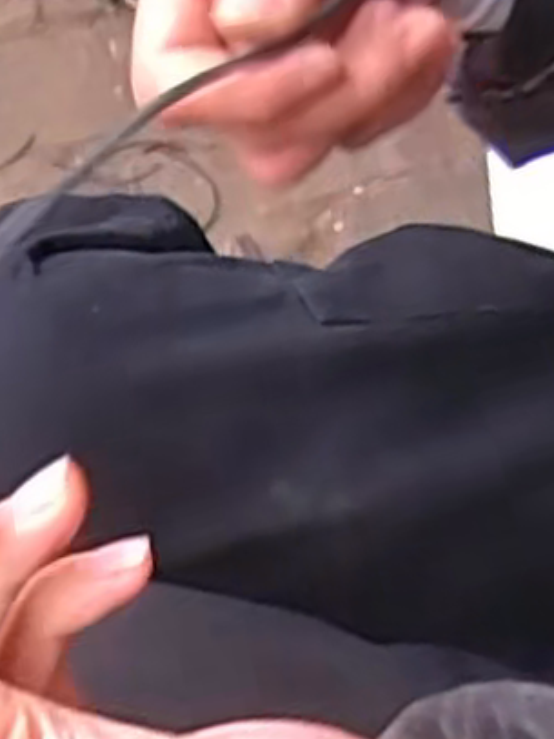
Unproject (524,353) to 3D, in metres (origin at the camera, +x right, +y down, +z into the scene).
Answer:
(0.079, -0.006, 0.436)

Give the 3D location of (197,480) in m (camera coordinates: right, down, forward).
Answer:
(-0.024, 0.033, 0.397)

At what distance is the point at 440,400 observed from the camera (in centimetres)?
42.3

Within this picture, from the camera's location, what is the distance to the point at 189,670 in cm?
39.0

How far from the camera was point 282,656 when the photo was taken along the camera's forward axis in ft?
1.31

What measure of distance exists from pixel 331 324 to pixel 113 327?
0.07 m

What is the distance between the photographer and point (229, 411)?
39.9 cm

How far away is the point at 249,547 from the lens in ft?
1.31

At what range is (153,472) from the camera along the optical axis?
1.286 ft

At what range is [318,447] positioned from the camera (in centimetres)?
40.8

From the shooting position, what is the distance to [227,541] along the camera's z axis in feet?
1.31

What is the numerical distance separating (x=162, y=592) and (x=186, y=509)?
0.081ft

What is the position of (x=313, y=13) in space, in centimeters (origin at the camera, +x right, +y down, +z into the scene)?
(0.8, -7.8, 28.2)

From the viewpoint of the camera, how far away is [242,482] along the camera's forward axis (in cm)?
40.0
